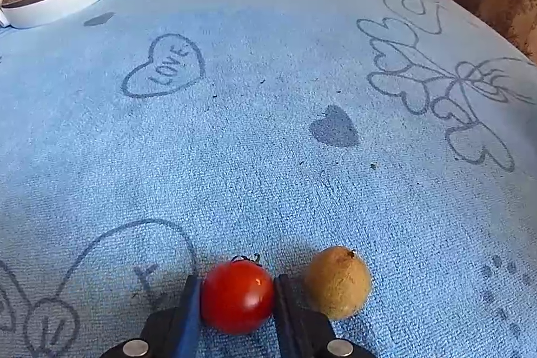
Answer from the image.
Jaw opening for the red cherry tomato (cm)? 2.5 cm
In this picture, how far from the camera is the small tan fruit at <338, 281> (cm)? 11.4 cm
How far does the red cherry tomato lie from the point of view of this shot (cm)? 10.9 cm
